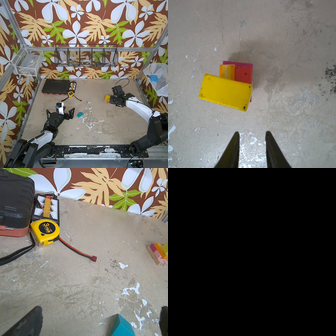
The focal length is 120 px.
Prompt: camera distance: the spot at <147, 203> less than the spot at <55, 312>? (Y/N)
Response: N.

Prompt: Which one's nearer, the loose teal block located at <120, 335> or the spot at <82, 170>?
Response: The loose teal block located at <120, 335>.

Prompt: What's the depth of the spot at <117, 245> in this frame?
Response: 37.4 cm.

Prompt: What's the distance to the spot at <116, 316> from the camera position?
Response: 22.4 cm.

